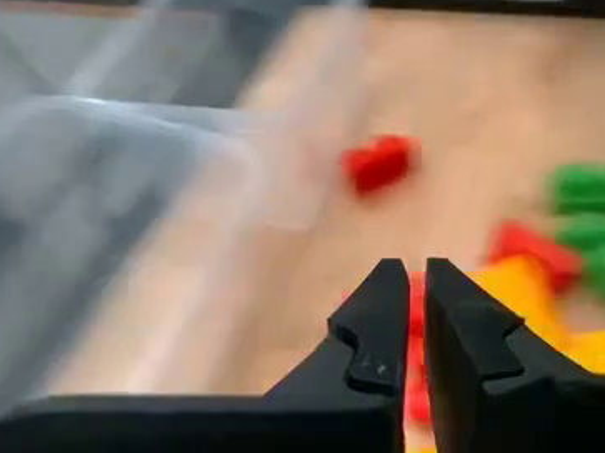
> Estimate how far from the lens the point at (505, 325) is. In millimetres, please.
Approximately 79 mm.
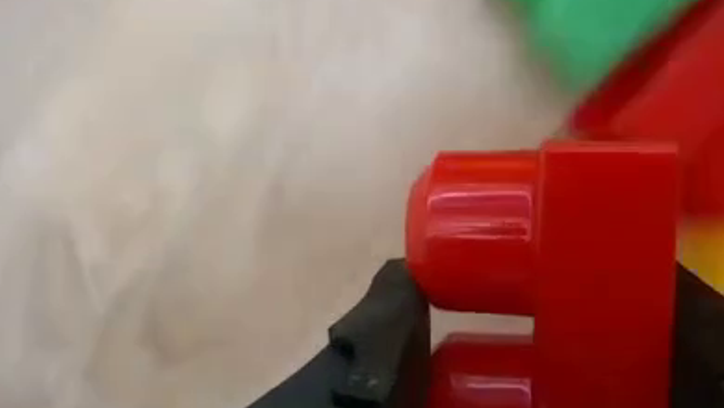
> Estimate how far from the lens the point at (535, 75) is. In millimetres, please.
Approximately 147 mm.
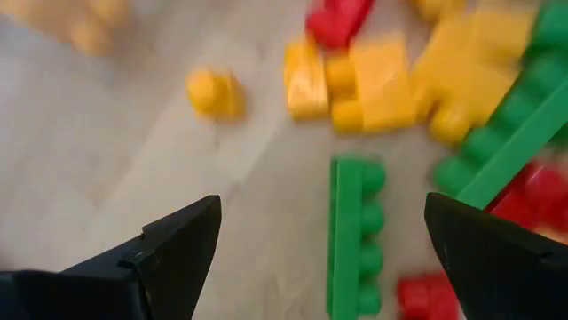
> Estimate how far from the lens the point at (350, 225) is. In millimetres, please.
Approximately 213 mm.
